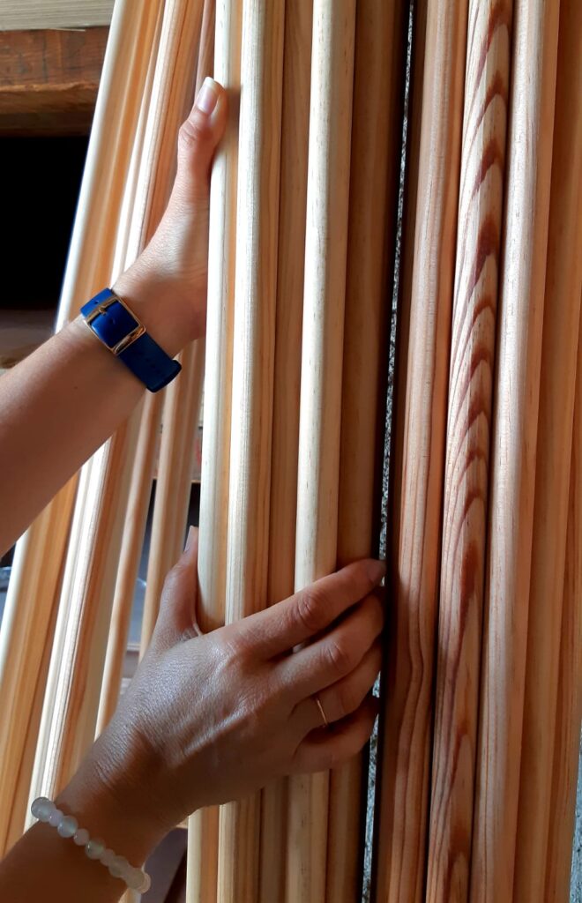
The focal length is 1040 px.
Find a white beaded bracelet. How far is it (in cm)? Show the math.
Pixel: (90, 844)
Opposite edges: (33, 802), (149, 889)
Size in the image = √((149 - 33)² + (889 - 802)²) = 145 px
Actual size ≈ 6.3 cm
Distance = focal length · actual size / size in the image = 1040 · 6.3 / 145 = 45.2 cm
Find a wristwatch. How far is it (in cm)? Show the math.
Pixel: (129, 339)
Opposite edges: (91, 298), (167, 382)
Size in the image = √((167 - 91)² + (382 - 298)²) = 113 px
Actual size ≈ 5.6 cm
Distance = focal length · actual size / size in the image = 1040 · 5.6 / 113 = 51.5 cm
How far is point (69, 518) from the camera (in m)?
0.57
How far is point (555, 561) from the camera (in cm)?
41.1
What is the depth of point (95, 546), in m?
0.55
